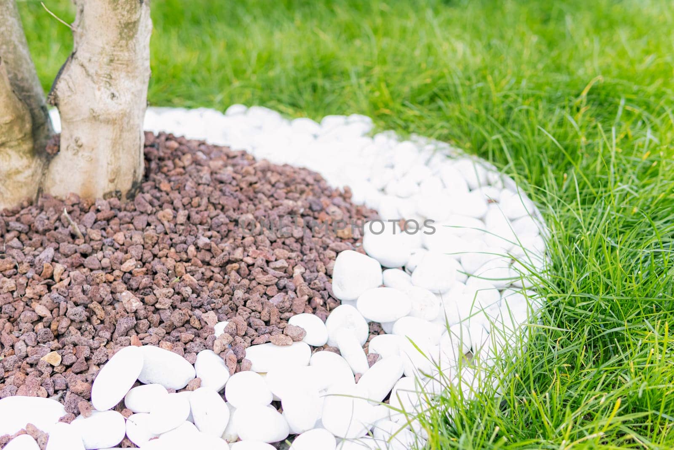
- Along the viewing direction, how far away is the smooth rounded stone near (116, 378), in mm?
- 770 mm
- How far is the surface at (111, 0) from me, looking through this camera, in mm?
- 846 mm
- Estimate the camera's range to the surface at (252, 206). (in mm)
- 1008 mm
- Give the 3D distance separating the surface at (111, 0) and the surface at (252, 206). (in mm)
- 303 mm
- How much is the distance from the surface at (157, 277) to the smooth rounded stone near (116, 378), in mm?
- 152 mm
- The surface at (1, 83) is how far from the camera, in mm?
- 885 mm
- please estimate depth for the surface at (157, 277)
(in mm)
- 892 mm
